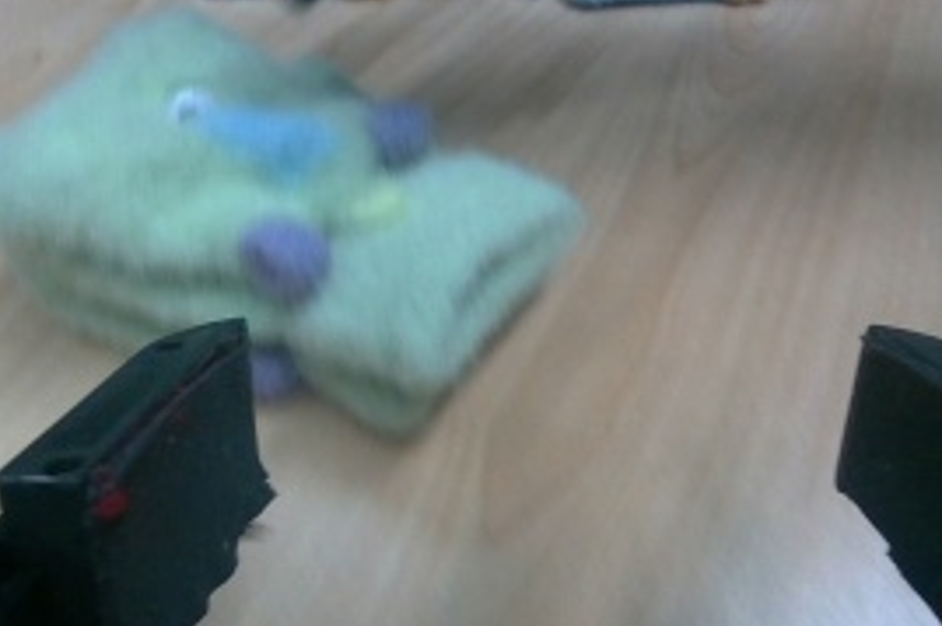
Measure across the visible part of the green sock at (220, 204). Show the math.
Physical size ~ 10.4 cm
Endpoints: (13, 122), (508, 318)
Apparent size = sqrt((508 - 13)**2 + (318 - 122)**2) = 532 px
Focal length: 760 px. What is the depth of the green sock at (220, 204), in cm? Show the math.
Distance from the camera = focal length * physical size / apparent size = 760 * 10.4 / 532 = 14.9 cm
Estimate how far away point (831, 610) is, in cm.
13.1
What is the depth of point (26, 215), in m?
0.140
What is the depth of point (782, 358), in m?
0.170
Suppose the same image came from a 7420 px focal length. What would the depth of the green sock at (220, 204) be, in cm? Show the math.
Distance from the camera = focal length * physical size / apparent size = 7420 * 10.4 / 532 = 145.1 cm
